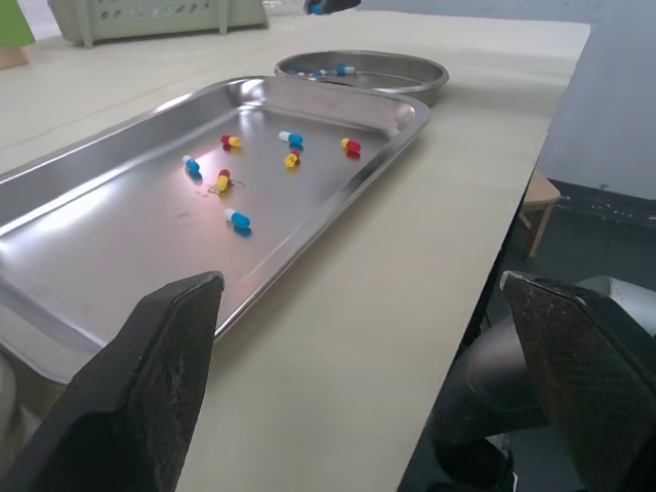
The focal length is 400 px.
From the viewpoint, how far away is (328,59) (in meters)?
0.457

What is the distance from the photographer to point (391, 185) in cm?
27.1

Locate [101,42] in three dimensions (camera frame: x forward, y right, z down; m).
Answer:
(0.615, -0.358, -0.313)

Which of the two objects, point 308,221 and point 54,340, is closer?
point 54,340

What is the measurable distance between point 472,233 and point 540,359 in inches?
5.90

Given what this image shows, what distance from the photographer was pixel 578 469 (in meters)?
0.073

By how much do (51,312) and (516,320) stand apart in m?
0.201

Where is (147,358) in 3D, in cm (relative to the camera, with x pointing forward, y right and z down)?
(6.2, -2.9, 1.8)

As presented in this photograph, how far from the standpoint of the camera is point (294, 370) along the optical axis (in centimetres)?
16.1

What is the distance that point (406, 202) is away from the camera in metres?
0.254

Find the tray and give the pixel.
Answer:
(309, 196)

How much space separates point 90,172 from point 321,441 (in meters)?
0.256

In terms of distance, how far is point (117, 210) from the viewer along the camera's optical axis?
0.258 metres

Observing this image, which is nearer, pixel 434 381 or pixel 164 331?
pixel 164 331

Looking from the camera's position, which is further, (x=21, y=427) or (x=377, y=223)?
(x=377, y=223)

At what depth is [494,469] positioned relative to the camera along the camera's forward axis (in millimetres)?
549

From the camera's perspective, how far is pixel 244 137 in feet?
1.122

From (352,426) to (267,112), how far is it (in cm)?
31.2
